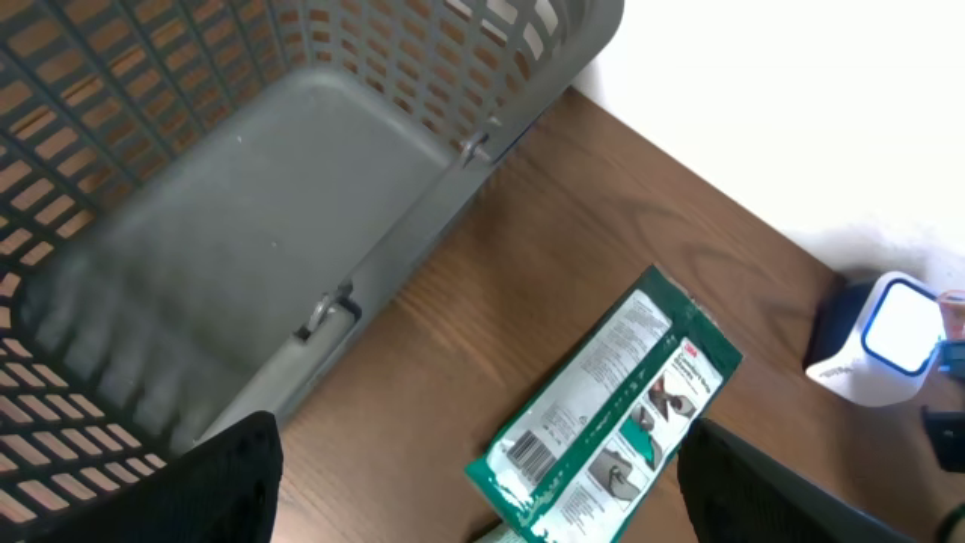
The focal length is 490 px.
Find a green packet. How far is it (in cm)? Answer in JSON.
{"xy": [564, 474], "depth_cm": 42.2}
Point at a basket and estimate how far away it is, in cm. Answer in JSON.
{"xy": [257, 144], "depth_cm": 48.8}
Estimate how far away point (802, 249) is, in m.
0.59
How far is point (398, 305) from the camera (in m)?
0.47
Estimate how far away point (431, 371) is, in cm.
46.1
